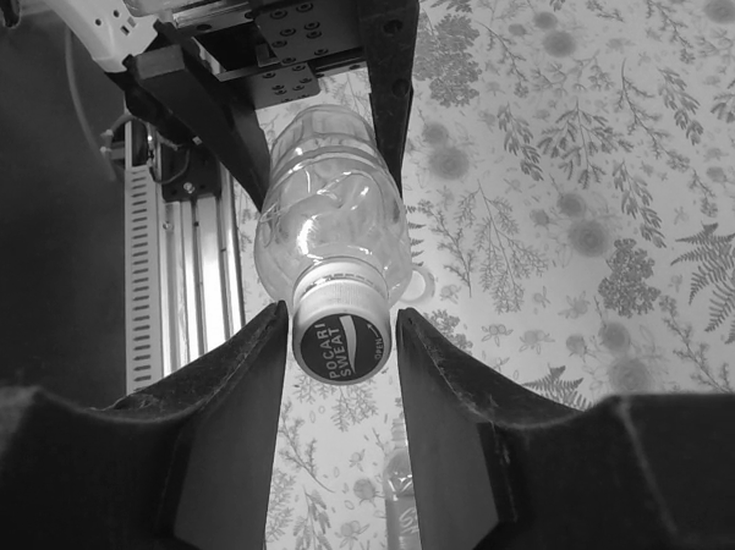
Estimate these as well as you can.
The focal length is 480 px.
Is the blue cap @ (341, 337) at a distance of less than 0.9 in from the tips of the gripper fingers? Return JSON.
{"estimate": true}
